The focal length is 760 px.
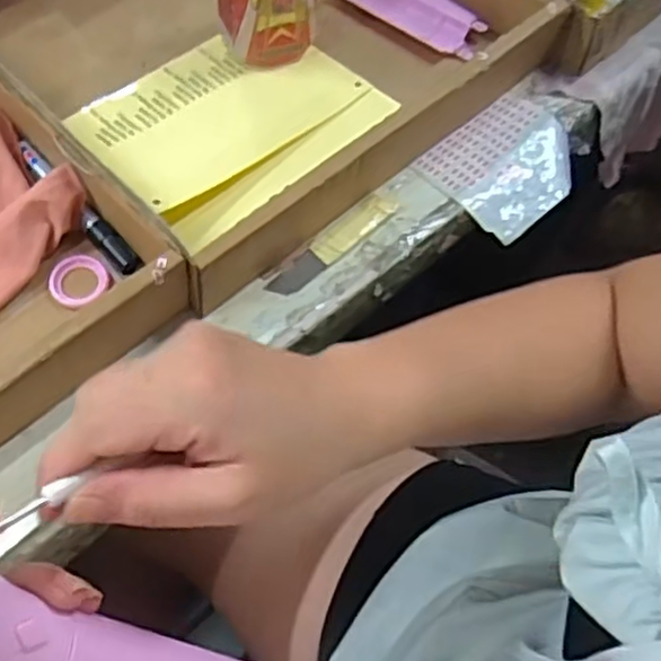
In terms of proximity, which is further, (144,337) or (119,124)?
(119,124)

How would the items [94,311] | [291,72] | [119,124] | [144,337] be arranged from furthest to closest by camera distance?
1. [291,72]
2. [119,124]
3. [144,337]
4. [94,311]

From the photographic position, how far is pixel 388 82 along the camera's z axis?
567 millimetres

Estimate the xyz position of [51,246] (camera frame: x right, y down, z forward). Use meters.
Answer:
(-0.181, -0.055, 0.465)

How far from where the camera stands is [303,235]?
48.6 cm

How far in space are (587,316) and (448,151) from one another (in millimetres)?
200

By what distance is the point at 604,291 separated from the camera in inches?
16.23

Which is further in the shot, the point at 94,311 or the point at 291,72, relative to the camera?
the point at 291,72

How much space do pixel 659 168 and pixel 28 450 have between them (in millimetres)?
778

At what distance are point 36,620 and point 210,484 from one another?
0.076m

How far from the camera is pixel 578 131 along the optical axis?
0.588 metres

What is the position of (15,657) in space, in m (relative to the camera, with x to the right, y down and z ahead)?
(-0.105, 0.107, 0.246)

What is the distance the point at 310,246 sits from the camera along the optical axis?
0.496 m

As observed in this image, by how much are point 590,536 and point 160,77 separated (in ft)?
1.385

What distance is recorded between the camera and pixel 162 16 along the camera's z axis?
58.1 cm

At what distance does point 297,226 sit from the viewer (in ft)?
1.558

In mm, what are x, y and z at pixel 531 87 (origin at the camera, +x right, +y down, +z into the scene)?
(145, -183, 587)

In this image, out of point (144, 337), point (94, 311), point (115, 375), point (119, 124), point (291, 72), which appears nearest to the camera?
point (115, 375)

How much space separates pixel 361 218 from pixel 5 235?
0.232 meters

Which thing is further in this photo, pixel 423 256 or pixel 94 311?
pixel 423 256

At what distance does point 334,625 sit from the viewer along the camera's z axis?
1.588 feet

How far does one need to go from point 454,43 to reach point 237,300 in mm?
275

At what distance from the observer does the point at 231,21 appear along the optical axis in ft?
1.761
